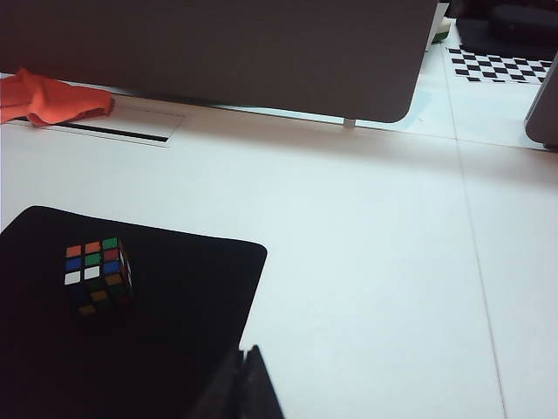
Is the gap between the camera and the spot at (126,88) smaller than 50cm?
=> No.
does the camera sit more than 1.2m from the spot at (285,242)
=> No.
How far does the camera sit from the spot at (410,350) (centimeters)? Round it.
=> 43cm.
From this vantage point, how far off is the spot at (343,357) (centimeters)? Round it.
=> 42cm.
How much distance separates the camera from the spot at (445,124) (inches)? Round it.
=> 31in.
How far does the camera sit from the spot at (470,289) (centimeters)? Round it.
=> 49cm.
